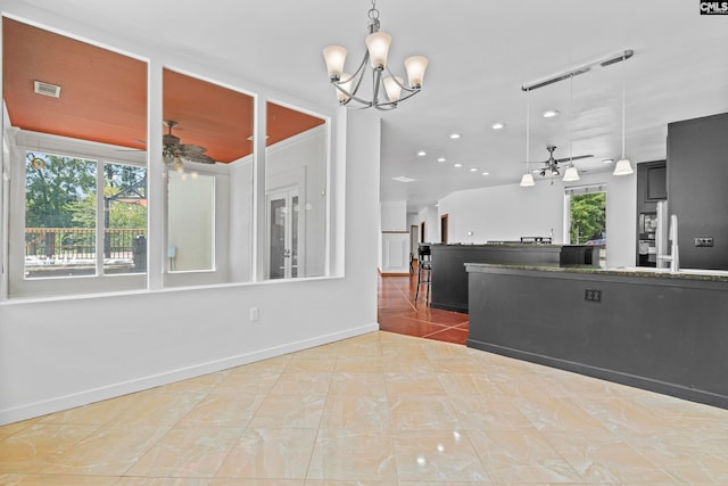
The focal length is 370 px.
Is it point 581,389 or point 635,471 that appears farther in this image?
point 581,389

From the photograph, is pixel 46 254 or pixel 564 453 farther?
pixel 46 254

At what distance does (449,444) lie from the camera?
201 centimetres

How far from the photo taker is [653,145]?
6.04 meters

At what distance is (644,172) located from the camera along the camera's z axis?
7.30 m

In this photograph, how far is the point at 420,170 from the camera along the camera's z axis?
26.4 feet

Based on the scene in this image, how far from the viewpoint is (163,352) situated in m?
2.88

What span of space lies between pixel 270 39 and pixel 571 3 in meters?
2.13

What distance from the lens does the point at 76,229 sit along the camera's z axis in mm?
2766

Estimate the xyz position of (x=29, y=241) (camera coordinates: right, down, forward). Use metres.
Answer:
(-2.31, -0.01, 2.53)

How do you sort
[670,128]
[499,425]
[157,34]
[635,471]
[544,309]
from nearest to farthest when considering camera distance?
[635,471] → [499,425] → [157,34] → [544,309] → [670,128]

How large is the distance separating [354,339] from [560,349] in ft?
6.86

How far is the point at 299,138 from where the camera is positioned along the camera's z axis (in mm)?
4121

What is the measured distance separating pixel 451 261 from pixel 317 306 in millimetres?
2909

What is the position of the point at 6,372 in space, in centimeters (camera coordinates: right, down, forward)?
(-220, 80, 226)

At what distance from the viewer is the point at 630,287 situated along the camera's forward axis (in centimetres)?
286

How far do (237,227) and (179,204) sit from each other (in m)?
0.56

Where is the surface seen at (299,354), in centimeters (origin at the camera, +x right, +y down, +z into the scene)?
(-64, 111, 365)

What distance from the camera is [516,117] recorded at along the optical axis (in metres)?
4.69

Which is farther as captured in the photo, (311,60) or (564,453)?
(311,60)

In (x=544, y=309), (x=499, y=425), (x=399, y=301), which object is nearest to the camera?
(x=499, y=425)

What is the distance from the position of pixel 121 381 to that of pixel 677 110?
6.39 metres

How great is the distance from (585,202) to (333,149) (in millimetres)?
7348
